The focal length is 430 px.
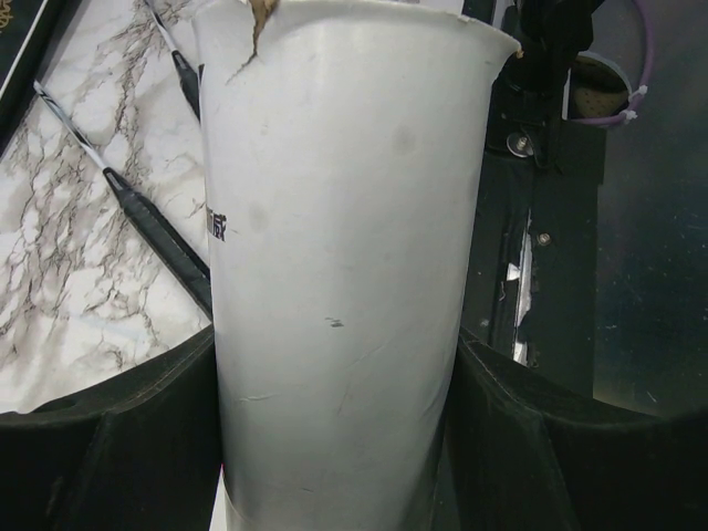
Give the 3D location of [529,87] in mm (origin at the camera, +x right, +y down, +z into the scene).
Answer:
(168, -178, 418)

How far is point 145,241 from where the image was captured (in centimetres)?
37.4

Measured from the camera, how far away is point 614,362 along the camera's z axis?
33.9 centimetres

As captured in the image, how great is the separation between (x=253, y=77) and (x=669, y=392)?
15.20 inches

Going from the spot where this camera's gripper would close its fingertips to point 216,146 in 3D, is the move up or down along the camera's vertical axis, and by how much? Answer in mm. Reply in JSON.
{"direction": "up", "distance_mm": 43}

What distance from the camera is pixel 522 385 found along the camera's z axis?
0.087 m

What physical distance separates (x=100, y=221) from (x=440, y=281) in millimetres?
384

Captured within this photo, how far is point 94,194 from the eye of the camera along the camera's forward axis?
15.42 inches

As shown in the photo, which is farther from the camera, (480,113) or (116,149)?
(116,149)

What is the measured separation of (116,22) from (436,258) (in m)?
0.550

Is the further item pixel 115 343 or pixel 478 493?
pixel 115 343

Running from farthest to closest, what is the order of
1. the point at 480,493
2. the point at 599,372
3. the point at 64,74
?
the point at 64,74, the point at 599,372, the point at 480,493

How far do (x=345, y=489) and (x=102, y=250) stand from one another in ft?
1.171

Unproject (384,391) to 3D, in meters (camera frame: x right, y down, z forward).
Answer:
(0.006, 0.025, 0.089)

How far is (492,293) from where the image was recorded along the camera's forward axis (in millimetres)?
362

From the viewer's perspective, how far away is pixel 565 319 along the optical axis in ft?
1.153

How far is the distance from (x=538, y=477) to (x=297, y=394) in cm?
4.6

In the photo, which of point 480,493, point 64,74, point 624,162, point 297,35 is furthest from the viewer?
point 64,74

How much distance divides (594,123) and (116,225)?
0.461 m

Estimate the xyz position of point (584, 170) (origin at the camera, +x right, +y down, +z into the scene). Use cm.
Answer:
(21.4, -9.4, 40.4)

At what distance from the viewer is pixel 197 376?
0.102 metres

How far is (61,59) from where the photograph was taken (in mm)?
452

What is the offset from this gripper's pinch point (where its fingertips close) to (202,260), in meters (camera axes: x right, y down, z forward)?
(-0.124, -0.027, 0.218)

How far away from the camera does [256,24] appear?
0.228 ft

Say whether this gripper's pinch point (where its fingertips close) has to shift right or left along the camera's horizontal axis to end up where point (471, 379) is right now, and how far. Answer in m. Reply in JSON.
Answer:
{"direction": "right", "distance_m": 0.032}

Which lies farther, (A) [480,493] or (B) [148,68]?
(B) [148,68]

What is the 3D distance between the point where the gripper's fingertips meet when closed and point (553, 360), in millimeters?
254
